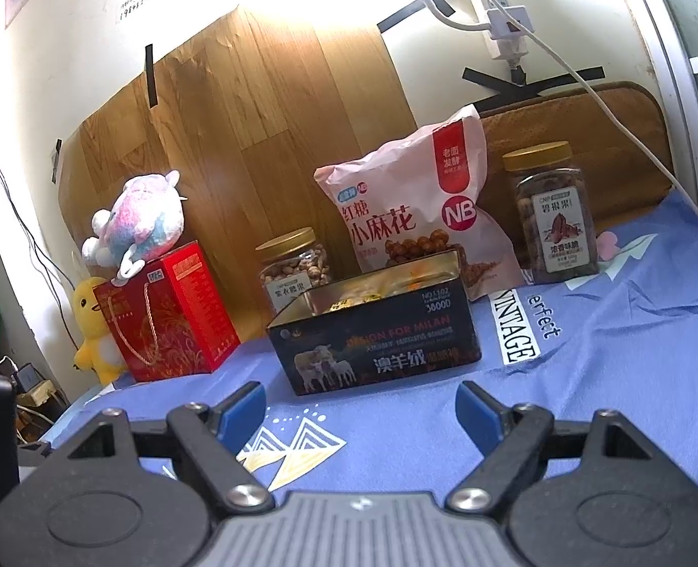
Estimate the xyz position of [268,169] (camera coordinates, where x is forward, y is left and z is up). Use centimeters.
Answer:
(55.2, 12.4, 17.5)

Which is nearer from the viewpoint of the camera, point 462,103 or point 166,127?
point 462,103

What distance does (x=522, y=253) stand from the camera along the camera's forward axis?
47.0cm

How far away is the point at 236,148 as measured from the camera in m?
0.550

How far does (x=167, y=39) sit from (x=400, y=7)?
0.402 metres

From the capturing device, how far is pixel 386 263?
49.1cm

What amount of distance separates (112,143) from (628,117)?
87.7 cm

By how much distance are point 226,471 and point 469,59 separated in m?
0.548

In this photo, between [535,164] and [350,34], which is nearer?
[535,164]

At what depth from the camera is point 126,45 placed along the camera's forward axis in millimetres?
521

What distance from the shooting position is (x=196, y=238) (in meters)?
0.627

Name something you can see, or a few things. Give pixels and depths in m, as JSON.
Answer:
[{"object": "pink snack bag", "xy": [415, 211], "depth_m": 0.451}, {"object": "dark open tin", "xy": [377, 343], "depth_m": 0.348}, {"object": "red gift box", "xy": [167, 312], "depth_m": 0.530}]

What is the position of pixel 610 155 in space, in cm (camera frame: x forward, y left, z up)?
(41.6, -36.4, 18.5)

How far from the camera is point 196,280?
1.849 ft

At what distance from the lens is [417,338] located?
0.337 metres

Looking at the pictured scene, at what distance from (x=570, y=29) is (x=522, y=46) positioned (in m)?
0.104

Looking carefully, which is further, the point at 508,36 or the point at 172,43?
the point at 172,43

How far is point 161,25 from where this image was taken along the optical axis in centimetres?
49.9
